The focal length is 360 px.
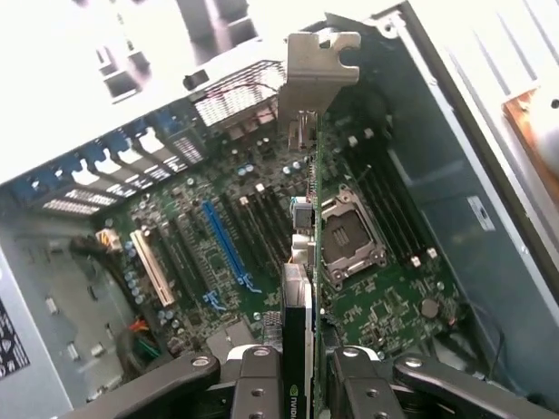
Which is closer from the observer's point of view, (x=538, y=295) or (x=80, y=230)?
(x=538, y=295)

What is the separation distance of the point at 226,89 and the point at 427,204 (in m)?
0.235

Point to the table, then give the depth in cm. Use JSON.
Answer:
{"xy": [48, 102], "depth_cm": 42.0}

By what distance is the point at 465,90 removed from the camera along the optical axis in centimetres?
25.8

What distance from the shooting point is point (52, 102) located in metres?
0.420

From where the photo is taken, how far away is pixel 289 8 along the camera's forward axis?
0.442m

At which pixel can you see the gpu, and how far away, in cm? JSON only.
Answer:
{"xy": [317, 70], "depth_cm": 11.8}

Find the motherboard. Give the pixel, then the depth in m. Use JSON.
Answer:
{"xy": [382, 310], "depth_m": 0.388}

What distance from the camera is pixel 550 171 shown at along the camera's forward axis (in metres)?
0.420

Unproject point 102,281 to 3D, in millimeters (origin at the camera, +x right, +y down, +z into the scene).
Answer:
(-177, 72, 355)

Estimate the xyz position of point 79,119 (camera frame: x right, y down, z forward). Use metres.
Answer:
(-0.235, -0.106, 0.420)

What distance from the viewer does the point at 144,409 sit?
0.260 feet

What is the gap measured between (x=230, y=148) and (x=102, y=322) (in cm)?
21.5

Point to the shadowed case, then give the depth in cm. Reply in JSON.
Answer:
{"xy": [446, 173], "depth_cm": 30.8}

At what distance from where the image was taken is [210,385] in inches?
3.68

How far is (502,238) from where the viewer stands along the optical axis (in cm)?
27.1

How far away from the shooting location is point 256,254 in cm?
38.8

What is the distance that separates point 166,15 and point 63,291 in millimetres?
335

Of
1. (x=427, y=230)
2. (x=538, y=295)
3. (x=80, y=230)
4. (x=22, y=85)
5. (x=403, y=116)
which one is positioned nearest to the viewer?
(x=538, y=295)

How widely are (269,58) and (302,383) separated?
0.729 feet

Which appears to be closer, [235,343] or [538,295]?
[538,295]
